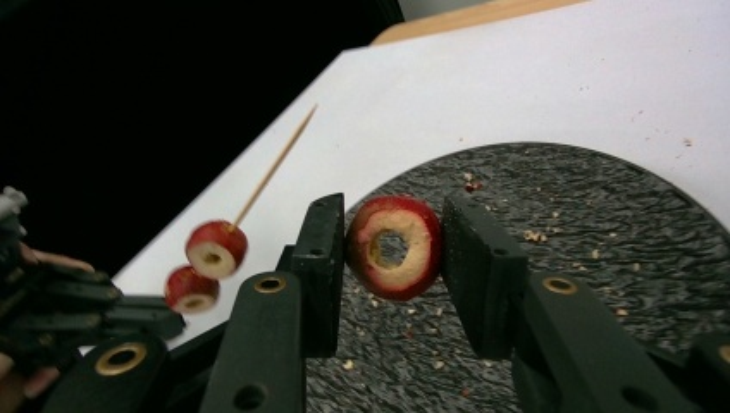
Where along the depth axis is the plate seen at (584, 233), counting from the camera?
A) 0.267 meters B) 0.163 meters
B
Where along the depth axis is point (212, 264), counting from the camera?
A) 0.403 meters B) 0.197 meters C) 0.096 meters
B
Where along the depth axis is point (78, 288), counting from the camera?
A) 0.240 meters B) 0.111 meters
A
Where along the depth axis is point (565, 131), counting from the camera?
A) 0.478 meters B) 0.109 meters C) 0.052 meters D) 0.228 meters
D
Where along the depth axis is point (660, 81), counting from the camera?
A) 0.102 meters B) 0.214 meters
B
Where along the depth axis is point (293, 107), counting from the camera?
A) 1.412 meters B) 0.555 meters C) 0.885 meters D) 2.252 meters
B
